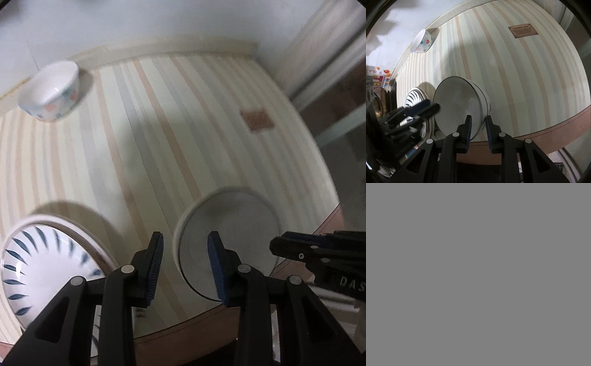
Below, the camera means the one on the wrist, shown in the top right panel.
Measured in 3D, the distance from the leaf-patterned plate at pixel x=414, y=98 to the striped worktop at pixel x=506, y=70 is 31.0cm.
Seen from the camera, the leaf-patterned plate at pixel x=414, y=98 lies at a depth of 24.9cm.
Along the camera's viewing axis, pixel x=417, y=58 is 33.6cm out.
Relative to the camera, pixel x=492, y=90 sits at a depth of 20.1cm.
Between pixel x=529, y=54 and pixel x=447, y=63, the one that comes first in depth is pixel x=529, y=54.
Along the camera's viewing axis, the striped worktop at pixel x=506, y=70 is 19.0cm out.
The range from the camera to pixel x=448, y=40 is 25.9cm.
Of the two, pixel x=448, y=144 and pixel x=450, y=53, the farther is pixel x=450, y=53.
